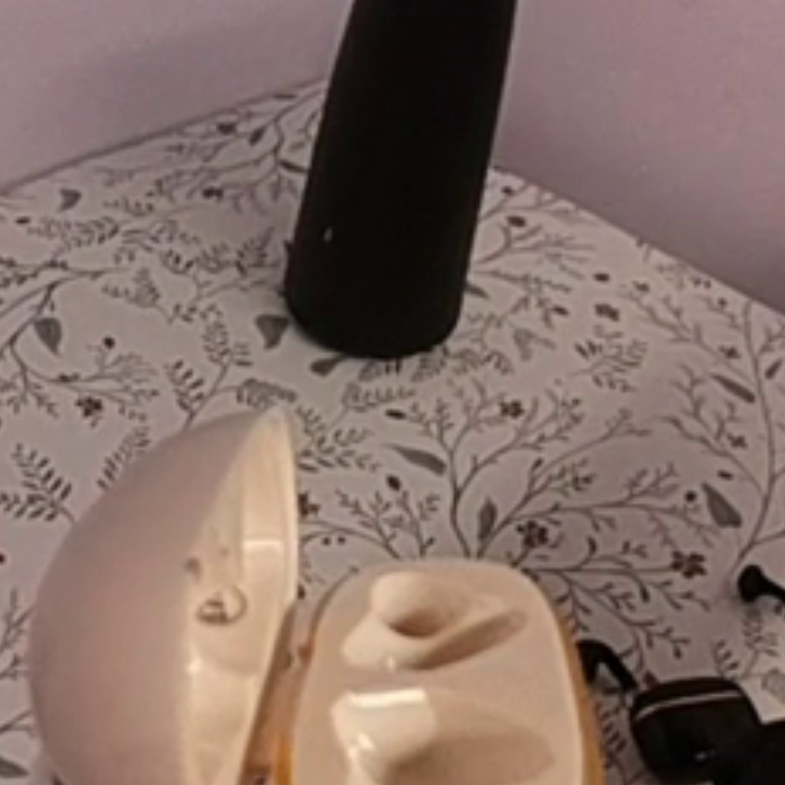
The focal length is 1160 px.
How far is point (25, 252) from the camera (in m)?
0.620
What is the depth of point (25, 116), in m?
0.662
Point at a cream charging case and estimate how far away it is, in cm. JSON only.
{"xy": [417, 742], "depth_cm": 7.7}
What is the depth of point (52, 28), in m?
0.646
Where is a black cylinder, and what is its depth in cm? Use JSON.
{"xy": [387, 221], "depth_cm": 56.3}
